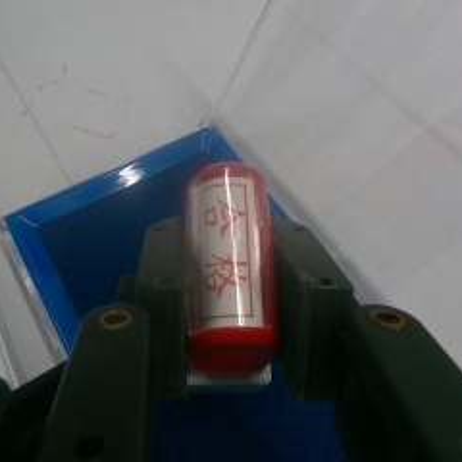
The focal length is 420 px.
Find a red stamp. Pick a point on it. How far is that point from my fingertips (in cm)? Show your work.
Where the fingertips would meet: at (221, 254), depth ≈ 11.2 cm
Red stamp: at (230, 297), depth ≈ 7.9 cm
Forward = object depth - fingertip depth = 7.9 - 11.2 = -3.3 cm
Right of the fingertips ≈ -0.1 cm
Down from the fingertips ≈ 0.6 cm
Distance = √(forward² + right² + down²) = √((-3.3)² + (-0.1)² + 0.6²) = 3.4 cm
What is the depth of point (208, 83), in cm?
19.7
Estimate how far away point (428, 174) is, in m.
0.18
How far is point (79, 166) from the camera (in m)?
0.17
